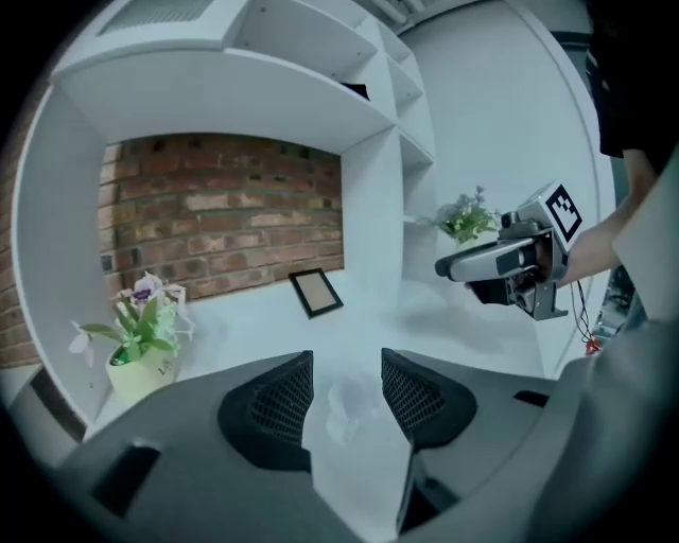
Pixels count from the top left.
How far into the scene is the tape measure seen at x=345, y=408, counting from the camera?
It's roughly 16.7 centimetres from the lens.
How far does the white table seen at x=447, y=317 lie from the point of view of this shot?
It's about 36.2 centimetres away.
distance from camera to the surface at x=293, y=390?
About 7.0 centimetres.
